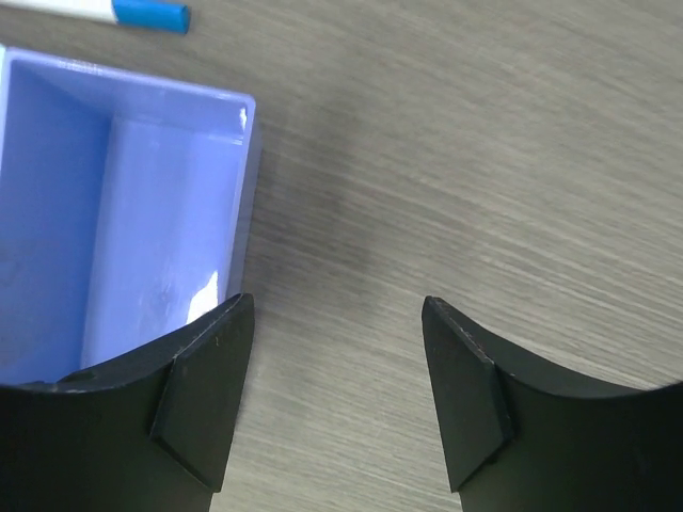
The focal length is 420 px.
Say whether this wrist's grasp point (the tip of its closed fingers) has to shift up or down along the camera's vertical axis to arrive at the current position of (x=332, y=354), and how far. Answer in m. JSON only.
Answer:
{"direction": "down", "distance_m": 0.032}

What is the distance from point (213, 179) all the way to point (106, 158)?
50 mm

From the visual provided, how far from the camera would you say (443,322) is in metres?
0.118

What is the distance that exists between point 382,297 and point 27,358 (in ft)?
0.501

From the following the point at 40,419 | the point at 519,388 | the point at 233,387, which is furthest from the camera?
the point at 233,387

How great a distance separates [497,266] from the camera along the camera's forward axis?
21.7cm

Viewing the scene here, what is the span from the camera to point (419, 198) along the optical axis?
0.211 metres

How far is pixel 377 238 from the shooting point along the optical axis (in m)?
0.211

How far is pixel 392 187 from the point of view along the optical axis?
0.687ft

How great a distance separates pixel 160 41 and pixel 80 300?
0.127 meters

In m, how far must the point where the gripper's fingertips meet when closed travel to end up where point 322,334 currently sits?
0.067

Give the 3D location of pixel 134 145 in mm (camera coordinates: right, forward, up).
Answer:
(-98, 195, 52)

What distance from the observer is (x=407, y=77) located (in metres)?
0.206

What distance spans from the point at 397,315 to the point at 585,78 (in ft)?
0.513

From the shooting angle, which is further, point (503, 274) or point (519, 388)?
point (503, 274)

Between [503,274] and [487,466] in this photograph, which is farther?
[503,274]

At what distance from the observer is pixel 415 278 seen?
0.214 m

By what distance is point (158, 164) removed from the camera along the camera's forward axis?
0.648 ft

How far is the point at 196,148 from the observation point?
0.199 metres

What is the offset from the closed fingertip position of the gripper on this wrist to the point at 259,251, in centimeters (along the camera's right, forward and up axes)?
(-3.8, 5.7, 2.0)

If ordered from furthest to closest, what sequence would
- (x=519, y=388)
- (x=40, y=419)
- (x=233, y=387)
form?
(x=233, y=387)
(x=519, y=388)
(x=40, y=419)

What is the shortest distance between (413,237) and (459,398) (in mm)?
119

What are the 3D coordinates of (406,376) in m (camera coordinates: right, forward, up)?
(0.033, 0.217, -0.063)

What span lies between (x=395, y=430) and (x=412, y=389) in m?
0.023

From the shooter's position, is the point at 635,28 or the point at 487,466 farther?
the point at 635,28

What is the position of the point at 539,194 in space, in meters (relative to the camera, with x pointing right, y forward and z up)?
(0.102, 0.216, 0.032)

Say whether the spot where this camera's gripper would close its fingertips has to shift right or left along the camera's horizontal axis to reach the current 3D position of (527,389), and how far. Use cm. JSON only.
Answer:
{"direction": "right", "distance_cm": 3.3}
